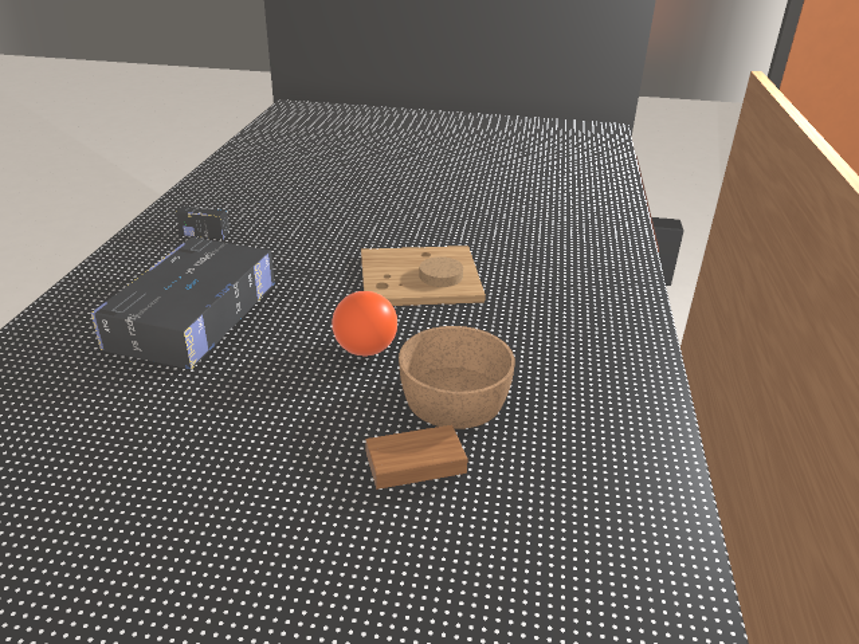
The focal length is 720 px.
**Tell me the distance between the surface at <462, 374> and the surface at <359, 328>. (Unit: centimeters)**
roughly 11.3 centimeters

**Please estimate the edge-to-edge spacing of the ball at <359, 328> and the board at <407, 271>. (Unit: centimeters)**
roughly 5.7 centimeters

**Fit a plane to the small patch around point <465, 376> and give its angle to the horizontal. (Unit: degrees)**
roughly 1°

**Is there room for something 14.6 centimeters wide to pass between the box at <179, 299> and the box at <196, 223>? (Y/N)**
N

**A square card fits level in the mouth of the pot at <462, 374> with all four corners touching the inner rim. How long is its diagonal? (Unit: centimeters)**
roughly 10.1 centimeters

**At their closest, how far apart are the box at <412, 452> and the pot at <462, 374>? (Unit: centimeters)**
roughly 1.0 centimeters

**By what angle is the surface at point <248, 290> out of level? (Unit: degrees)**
roughly 90°

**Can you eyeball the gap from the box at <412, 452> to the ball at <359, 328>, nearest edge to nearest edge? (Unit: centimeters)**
roughly 12.1 centimeters

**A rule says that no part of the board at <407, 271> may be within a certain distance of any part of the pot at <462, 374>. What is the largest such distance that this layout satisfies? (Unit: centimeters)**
roughly 12.1 centimeters

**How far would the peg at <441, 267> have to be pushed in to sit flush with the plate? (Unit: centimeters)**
roughly 1.3 centimeters

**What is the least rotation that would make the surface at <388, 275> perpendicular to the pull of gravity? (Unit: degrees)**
roughly 1°

